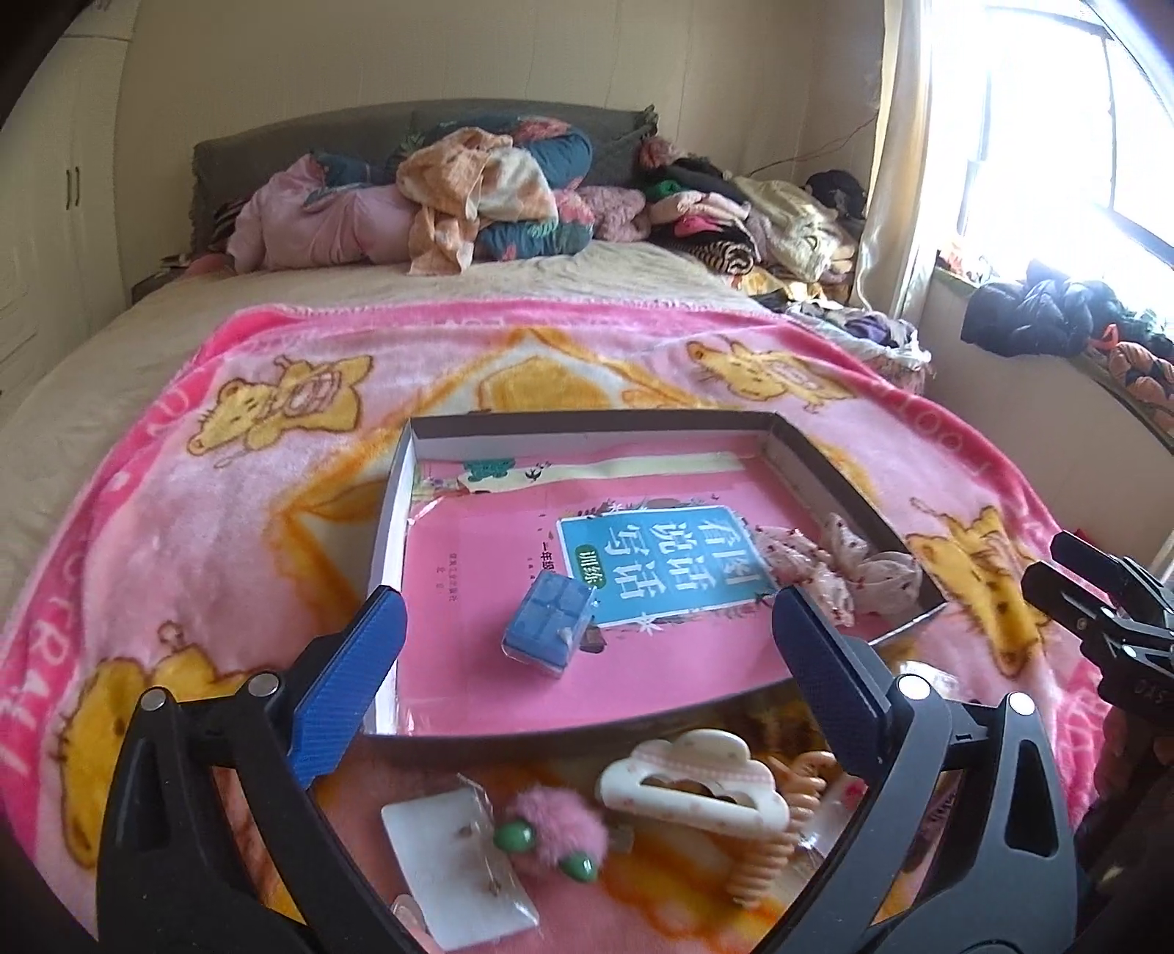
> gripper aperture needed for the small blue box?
roughly 3.2 cm
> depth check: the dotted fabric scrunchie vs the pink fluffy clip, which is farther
the dotted fabric scrunchie
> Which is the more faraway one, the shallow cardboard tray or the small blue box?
the shallow cardboard tray
